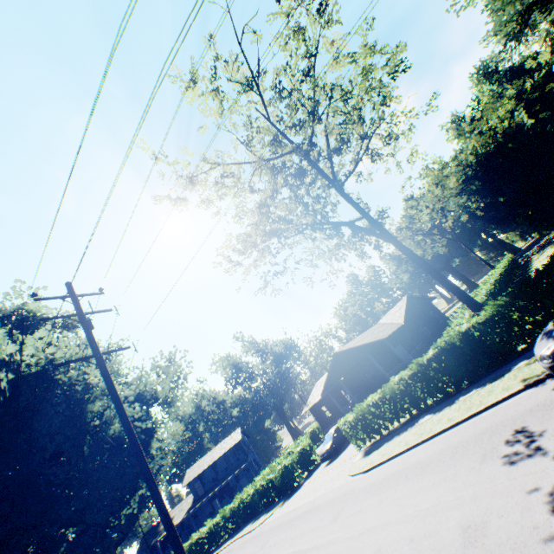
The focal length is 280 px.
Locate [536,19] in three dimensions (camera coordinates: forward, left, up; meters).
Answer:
(38.62, -36.15, 35.91)

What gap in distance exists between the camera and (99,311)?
970 centimetres

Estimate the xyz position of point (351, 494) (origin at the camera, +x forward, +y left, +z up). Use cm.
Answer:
(1308, -354, -1028)

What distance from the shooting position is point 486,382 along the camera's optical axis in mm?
12258

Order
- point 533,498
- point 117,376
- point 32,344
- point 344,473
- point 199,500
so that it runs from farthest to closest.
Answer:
1. point 199,500
2. point 117,376
3. point 344,473
4. point 32,344
5. point 533,498

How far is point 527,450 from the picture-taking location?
22.1 feet

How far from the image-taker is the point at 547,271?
36.6 ft

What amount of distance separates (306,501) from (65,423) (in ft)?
50.4

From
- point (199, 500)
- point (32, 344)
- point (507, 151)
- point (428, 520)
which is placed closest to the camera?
point (428, 520)

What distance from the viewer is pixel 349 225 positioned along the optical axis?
20.4m

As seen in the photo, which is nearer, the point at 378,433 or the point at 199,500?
the point at 378,433

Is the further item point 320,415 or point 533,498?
point 320,415

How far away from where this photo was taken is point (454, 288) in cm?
1641

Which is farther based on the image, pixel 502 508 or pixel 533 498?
pixel 502 508

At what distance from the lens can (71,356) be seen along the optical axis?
15.7 metres

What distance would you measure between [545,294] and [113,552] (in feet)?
255

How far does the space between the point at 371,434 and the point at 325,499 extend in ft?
15.2

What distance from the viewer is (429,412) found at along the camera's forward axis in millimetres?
14500

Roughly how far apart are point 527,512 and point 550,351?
4714 millimetres

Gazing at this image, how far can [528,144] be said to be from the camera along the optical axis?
39.5 m

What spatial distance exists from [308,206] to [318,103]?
23.7ft

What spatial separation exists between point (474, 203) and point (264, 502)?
52408 mm

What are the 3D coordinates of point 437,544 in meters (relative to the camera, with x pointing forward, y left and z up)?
(6.33, -3.67, -6.10)
